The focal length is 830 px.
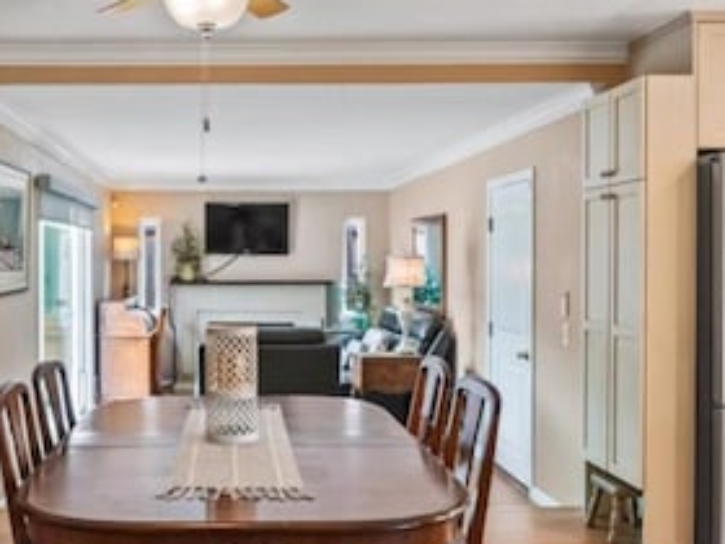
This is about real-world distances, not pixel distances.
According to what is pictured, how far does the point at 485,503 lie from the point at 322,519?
62cm

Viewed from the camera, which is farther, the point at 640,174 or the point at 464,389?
the point at 640,174

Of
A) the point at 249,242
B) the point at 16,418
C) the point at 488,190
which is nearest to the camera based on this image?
the point at 16,418

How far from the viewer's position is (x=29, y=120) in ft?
16.9

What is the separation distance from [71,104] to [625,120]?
3.06 meters

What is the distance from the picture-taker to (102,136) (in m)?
6.16

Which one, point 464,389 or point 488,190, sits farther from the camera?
point 488,190

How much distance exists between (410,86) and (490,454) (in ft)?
8.47

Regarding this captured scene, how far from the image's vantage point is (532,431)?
5575 mm

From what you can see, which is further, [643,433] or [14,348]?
[14,348]

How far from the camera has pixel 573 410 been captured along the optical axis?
4.84 metres

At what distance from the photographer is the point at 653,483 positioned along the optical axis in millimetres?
3973

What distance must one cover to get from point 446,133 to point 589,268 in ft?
7.28

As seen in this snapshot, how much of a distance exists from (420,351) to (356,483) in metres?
4.51

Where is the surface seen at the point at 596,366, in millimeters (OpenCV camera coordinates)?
(1136, 472, 4427)

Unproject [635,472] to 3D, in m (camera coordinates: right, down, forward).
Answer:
(1.19, 0.90, 4.02)

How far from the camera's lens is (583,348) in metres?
4.64

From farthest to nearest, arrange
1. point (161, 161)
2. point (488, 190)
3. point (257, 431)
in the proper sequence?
point (161, 161)
point (488, 190)
point (257, 431)

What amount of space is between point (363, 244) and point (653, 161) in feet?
20.1

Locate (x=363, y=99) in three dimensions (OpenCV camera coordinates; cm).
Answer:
(-1, -102, 499)

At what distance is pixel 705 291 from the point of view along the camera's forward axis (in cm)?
392

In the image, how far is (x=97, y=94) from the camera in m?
4.55

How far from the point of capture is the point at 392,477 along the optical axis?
227cm
